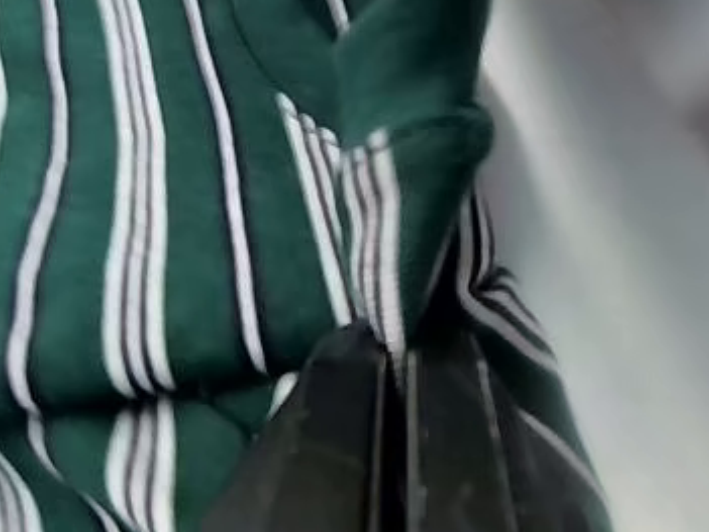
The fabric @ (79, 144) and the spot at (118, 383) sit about 6.0 cm from each other.
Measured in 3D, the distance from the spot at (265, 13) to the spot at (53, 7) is 6.1 cm.
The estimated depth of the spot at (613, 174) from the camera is 13.9 cm.
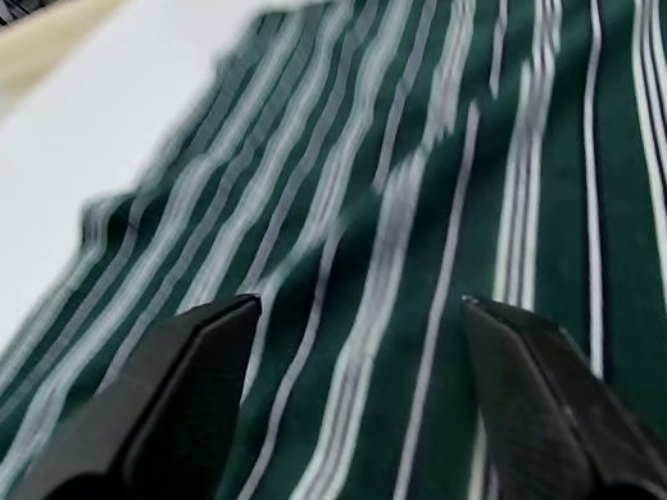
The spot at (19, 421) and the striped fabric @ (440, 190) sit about 17.9 cm from each other.
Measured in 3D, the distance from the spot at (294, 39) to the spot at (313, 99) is 7.8 cm.
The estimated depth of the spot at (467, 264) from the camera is 11.6 cm.
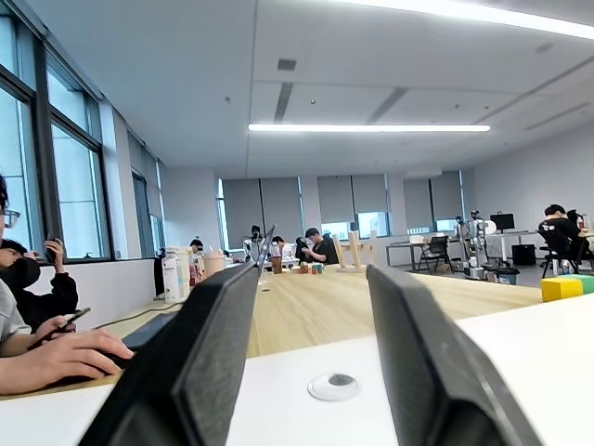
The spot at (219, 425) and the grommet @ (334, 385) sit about 25.2 cm from each other.
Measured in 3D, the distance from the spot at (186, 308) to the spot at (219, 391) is 2.1 cm.
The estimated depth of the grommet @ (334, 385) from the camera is 29.0 cm.
